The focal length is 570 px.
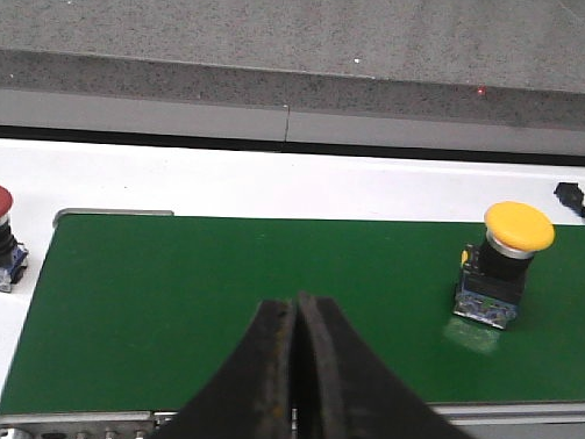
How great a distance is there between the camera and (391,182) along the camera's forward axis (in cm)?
58.4

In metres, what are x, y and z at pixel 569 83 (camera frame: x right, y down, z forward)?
(0.282, -0.140, 0.583)

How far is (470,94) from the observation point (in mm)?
563

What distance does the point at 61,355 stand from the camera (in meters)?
0.31

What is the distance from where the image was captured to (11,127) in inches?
22.39

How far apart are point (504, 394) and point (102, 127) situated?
1.447ft

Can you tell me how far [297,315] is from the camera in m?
0.12

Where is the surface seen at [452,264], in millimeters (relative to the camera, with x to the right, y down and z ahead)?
(113, 31, 403)

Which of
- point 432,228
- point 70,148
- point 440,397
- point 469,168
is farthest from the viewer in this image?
point 469,168

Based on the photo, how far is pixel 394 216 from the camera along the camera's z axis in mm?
544

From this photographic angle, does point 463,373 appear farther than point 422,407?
Yes

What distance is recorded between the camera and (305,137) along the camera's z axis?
0.60 meters

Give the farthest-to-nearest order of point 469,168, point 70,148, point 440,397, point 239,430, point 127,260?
point 469,168 → point 70,148 → point 127,260 → point 440,397 → point 239,430

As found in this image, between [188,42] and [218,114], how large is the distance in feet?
0.24

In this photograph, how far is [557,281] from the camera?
1.316 ft

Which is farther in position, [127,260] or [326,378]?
[127,260]

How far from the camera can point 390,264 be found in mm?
396

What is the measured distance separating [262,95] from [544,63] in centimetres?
30.9

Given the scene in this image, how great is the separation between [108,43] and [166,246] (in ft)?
0.82

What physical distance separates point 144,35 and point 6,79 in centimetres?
13.2

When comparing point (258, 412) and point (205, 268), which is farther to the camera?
point (205, 268)

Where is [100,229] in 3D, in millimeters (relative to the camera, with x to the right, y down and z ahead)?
(-130, 7, 388)
